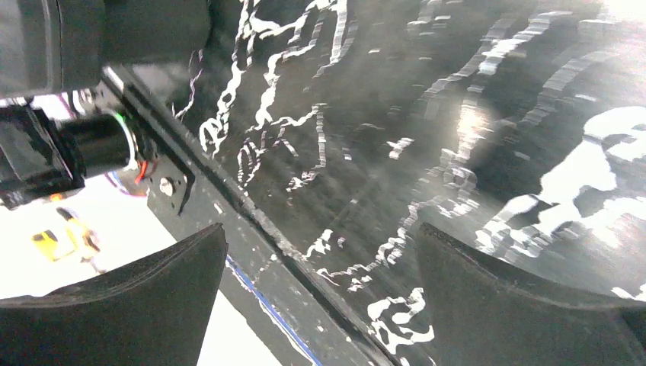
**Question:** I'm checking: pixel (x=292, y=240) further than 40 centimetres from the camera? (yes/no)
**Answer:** No.

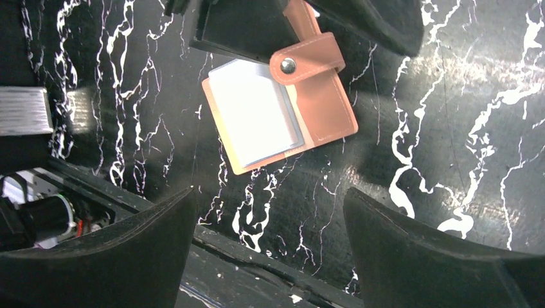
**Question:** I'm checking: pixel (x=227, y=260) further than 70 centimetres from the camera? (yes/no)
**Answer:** No.

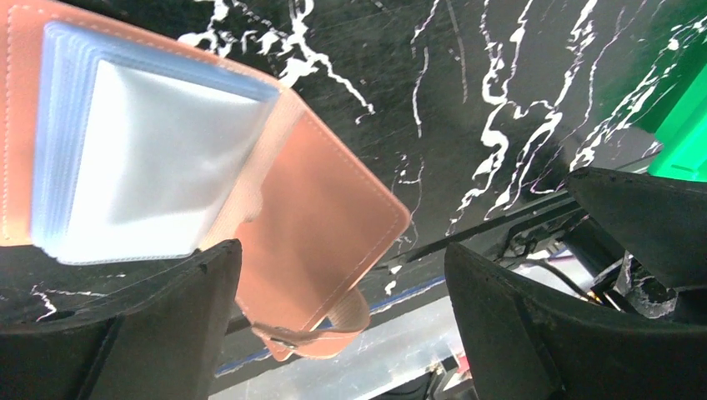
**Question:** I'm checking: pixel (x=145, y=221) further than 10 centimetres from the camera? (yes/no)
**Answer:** Yes.

